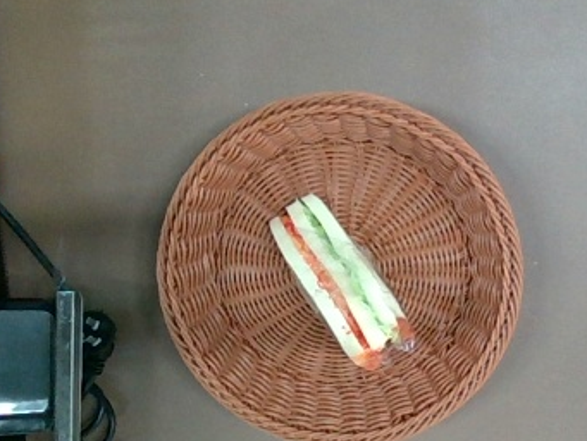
**Question:** How far is the point at column 131, row 28 from me, looking through this camera? Use millimeters. No need to be exact.
**Answer:** 581 mm

**Question:** Let me know the depth of the point at column 462, row 193. Use millimeters. No need to be exact.
**Answer:** 530 mm

**Question:** how far away is the point at column 61, row 329 from the camera in this shot
Use millimeters. No need to be exact.
**Answer:** 548 mm

**Question:** Calculate the distance from the point at column 176, row 126 to the point at column 462, row 193. Use millimeters. No need to be exact.
**Answer:** 248 mm

**Question:** What depth would a depth sensor at the camera report for the point at column 164, row 6? Use millimeters. No need to be exact.
**Answer:** 574 mm

**Question:** What distance separates the point at column 176, row 126 from the camera? Use millimeters. No need to be exact.
**Answer:** 588 mm

**Question:** Which of the point at column 506, row 281 and the point at column 128, row 133 is at the front, depth-wise?
**Answer:** the point at column 506, row 281

